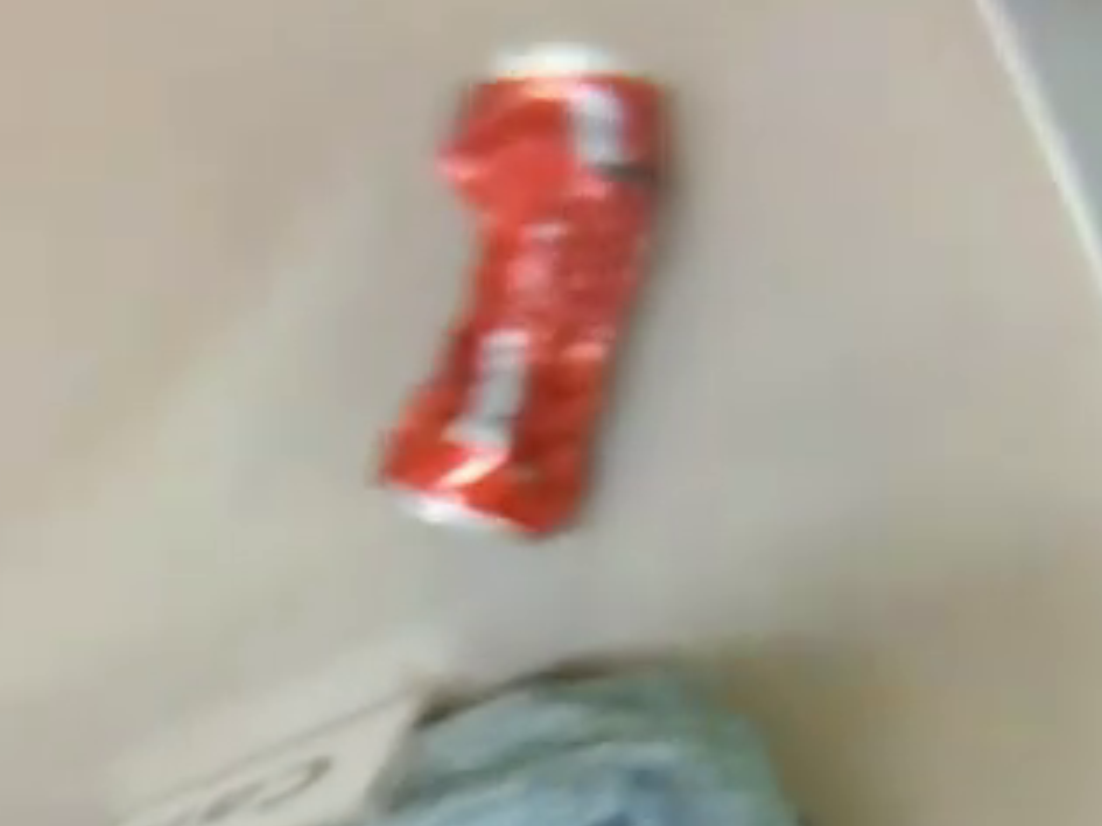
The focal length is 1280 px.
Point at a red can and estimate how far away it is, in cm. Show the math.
Location: (519, 334)
Edges: (482, 526), (577, 52)
Size in the image = √((577 - 482)² + (526 - 52)²) = 483 px
Real size ≈ 12.5 cm
Distance from the camera = focal length × real size / size in the image = 1280 × 12.5 / 483 = 33.1 cm
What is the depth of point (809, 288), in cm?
33.5
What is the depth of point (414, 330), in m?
0.371
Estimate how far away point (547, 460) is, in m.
0.325
